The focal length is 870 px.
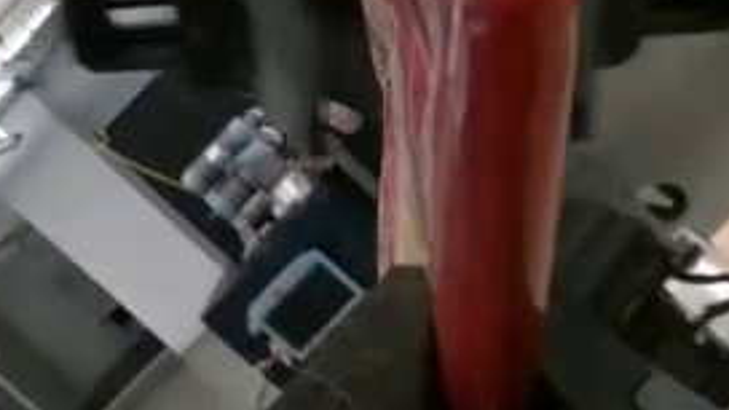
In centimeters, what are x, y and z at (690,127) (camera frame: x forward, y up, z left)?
(304.4, 27.6, -114.2)

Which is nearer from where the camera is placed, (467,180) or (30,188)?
(467,180)

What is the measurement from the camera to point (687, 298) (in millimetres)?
620

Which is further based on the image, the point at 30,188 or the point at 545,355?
the point at 30,188

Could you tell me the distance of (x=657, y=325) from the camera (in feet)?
1.91

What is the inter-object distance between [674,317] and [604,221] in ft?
0.31

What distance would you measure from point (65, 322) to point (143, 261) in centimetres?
53.1

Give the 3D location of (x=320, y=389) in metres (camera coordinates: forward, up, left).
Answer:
(0.072, -0.015, 0.004)

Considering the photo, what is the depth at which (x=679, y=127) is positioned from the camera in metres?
3.10

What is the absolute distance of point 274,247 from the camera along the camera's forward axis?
2594 millimetres

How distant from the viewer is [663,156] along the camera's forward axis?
3.03m

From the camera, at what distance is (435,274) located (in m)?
0.07

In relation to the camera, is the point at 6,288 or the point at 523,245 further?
the point at 6,288

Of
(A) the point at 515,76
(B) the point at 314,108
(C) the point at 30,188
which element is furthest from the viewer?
(C) the point at 30,188

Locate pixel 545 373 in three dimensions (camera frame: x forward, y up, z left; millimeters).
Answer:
(76, -14, -15)

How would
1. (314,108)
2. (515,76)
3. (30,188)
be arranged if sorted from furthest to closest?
1. (30,188)
2. (314,108)
3. (515,76)

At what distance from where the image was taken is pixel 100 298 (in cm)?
467.8

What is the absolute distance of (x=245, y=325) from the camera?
2655 mm

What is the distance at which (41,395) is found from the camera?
4703 mm

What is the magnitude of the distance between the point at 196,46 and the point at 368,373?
0.489 feet

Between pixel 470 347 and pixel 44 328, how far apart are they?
495.8cm

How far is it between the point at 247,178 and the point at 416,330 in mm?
2601
